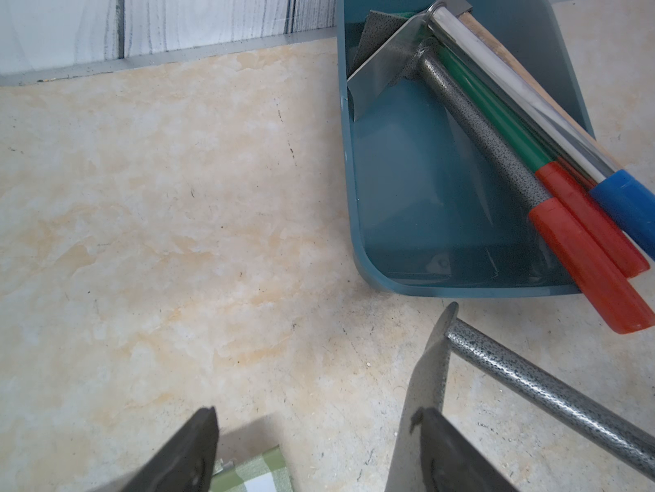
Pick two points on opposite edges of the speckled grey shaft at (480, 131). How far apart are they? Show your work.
Real size ≈ 18.7 cm
Edge pixels: (419, 57), (539, 203)
Size in the image = √((539 - 419)² + (203 - 57)²) = 189 px
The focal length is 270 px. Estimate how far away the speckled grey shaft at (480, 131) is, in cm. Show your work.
Distance from the camera = focal length × real size / size in the image = 270 × 18.7 / 189 = 26.7 cm
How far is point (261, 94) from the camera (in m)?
0.346
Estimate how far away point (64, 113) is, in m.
0.325
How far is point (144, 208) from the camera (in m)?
0.301
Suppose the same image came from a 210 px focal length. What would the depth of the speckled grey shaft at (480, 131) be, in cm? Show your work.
Distance from the camera = focal length × real size / size in the image = 210 × 18.7 / 189 = 20.8 cm
